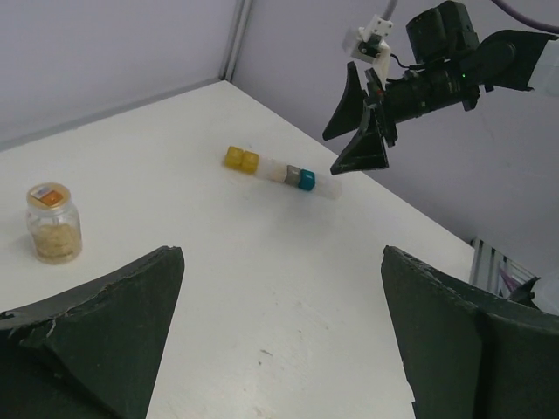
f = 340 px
quick check: the spot at 473,357 or the spot at 370,218 closer to cam?
1. the spot at 473,357
2. the spot at 370,218
1. the spot at 473,357
Who is nearer to the camera, the spot at 271,29 or the spot at 37,344?
1. the spot at 271,29
2. the spot at 37,344
2. the spot at 37,344
Determine whether the spot at 483,153 or the spot at 475,42 is closer to the camera.
1. the spot at 475,42
2. the spot at 483,153
1. the spot at 475,42
Please tell me the depth of the spot at 216,28 as seen from the camera.
1. 75.4 cm
2. 45.5 cm
3. 125.0 cm
1. 75.4 cm
How far from the spot at 37,344 is the spot at 473,357?
1. 2.0 cm
2. 0.9 cm
3. 4.2 cm
4. 9.0 cm
4. 9.0 cm
What distance is there between the spot at 475,42 and the spot at 216,28?
1. 119.4 cm
2. 25.0 cm
3. 54.7 cm
4. 260.6 cm
3. 54.7 cm
